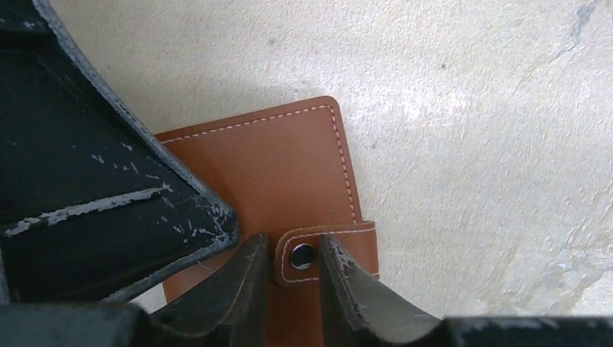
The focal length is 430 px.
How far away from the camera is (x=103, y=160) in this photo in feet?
0.341

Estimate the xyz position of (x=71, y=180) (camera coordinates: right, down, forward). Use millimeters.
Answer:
(-54, 2, 97)

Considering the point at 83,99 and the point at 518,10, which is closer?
the point at 83,99

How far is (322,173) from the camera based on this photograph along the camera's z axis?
0.150 metres

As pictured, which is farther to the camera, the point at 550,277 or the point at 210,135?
the point at 550,277

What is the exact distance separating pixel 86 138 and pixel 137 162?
0.049 feet

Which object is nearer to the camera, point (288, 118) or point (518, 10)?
point (288, 118)

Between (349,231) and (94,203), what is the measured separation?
86 millimetres

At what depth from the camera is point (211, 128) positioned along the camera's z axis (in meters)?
0.145

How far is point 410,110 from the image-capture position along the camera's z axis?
0.169 meters

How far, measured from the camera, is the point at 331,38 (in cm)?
16.2

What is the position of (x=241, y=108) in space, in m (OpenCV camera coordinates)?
(-0.025, -0.025, 0.161)

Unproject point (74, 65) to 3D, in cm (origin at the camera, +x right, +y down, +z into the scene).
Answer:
(-5.0, -2.3, 9.0)

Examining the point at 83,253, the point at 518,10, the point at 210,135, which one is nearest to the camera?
the point at 83,253

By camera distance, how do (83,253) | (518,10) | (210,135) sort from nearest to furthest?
(83,253) → (210,135) → (518,10)

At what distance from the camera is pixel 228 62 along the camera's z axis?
159 mm

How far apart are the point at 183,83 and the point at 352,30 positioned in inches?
2.66

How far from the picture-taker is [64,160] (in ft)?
0.313

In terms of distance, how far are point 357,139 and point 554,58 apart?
8.8cm

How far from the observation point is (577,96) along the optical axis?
17.6 cm

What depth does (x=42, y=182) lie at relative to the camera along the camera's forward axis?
0.298 feet

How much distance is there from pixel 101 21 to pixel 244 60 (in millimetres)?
53

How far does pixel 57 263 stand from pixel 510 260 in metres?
0.169
